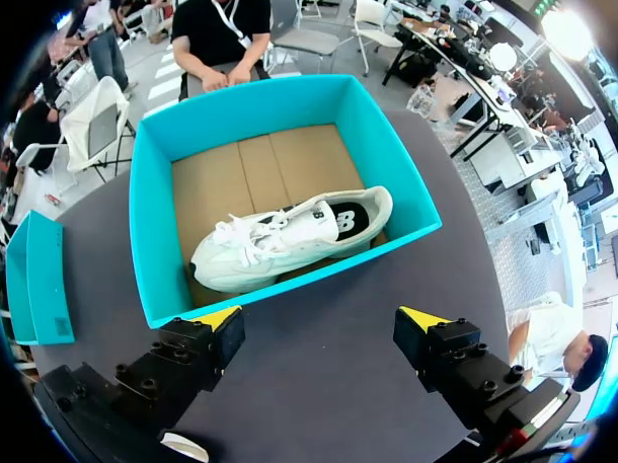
From the camera, how far is the spot at pixel (x=308, y=318)?
Answer: Roughly 32.0 cm.
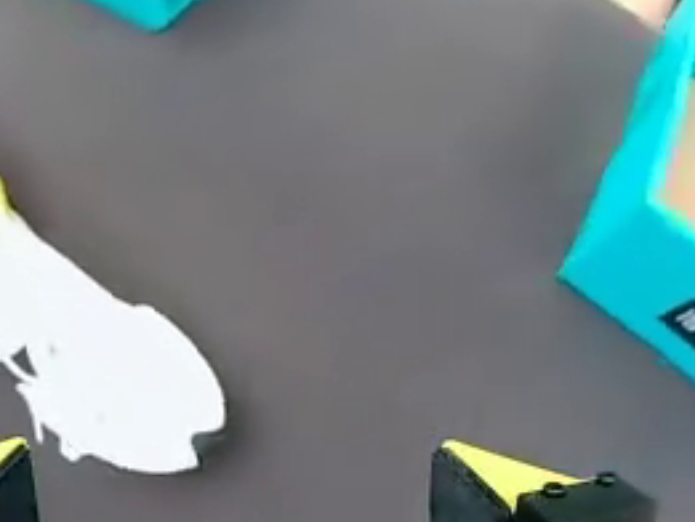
From the camera, how far is the spot at pixel (x=661, y=518)?
Answer: Roughly 36.0 cm.
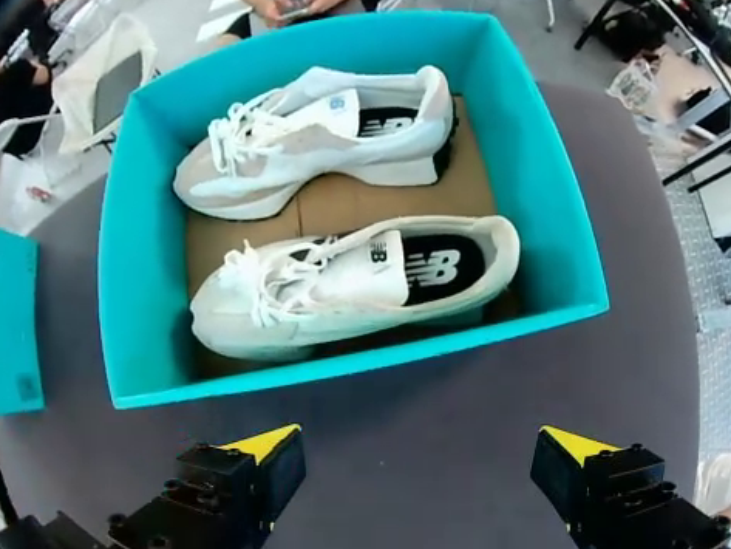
From the camera, how far is the spot at pixel (x=544, y=246)?
Answer: Roughly 24.3 cm.
